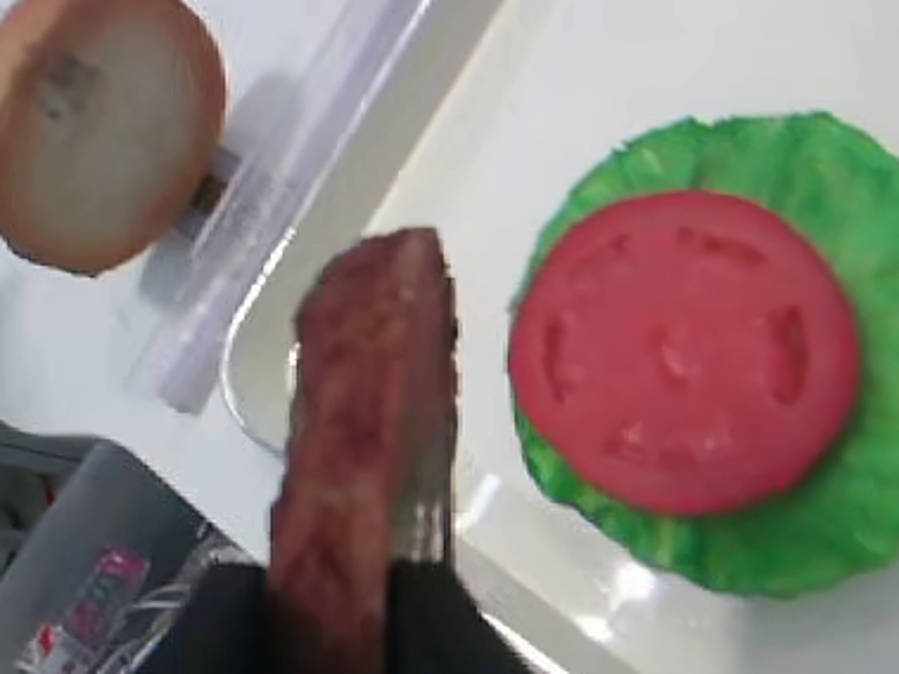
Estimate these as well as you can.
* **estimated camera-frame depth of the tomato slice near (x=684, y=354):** 29 cm.
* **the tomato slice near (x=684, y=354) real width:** 8 cm.
